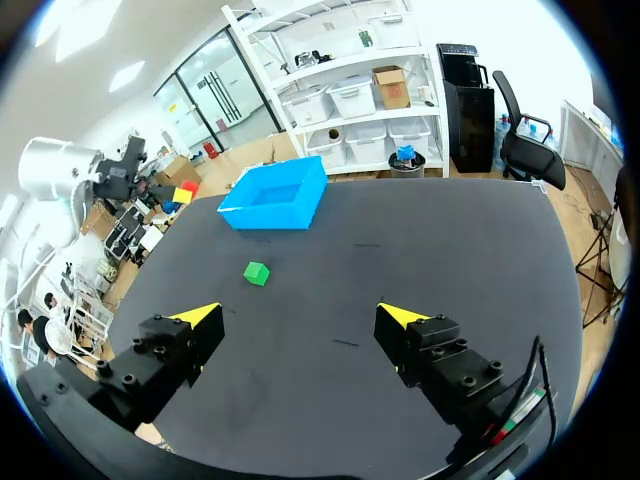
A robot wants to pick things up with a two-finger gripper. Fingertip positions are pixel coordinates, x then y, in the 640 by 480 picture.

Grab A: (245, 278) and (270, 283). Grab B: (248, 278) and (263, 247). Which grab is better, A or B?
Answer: A

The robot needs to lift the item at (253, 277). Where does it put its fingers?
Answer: [[250, 293], [265, 259]]

